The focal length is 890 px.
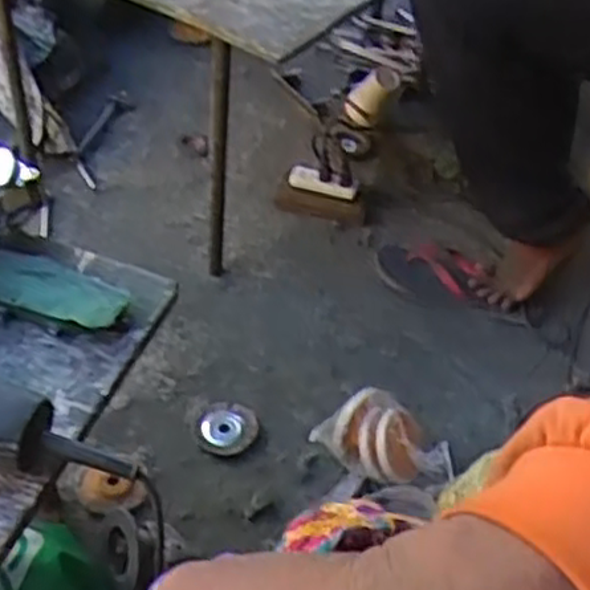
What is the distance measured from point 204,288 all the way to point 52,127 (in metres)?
0.493

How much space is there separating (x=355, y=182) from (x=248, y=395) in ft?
1.848

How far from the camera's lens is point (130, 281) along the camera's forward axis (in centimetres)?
80.9

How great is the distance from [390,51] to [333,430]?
142.7cm

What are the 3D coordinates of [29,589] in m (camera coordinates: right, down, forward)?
(-0.283, 0.313, 0.924)

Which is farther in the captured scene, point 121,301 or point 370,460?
point 370,460

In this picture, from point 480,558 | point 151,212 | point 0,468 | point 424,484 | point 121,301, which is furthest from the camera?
point 151,212

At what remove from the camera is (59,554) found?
0.953 meters

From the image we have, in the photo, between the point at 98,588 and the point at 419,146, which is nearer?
the point at 98,588

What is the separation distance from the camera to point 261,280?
145.3 cm

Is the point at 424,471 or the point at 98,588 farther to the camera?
the point at 424,471

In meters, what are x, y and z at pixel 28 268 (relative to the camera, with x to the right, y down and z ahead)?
(-0.233, -0.023, 0.779)

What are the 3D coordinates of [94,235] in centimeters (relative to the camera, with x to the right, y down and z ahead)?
(-34.0, -10.0, 151.4)

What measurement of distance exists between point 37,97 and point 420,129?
0.783m

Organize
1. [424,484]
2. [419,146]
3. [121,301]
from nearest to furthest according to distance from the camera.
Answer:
[121,301] < [424,484] < [419,146]

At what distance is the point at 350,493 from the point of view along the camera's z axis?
3.674 ft

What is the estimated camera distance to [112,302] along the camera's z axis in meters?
0.763

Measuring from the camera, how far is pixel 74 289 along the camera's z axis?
76.9 cm

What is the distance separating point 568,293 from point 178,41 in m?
1.131

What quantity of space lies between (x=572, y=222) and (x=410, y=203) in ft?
1.213

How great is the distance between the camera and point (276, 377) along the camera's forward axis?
4.206 feet

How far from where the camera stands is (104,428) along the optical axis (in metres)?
1.170

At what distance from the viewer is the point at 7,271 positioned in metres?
0.774
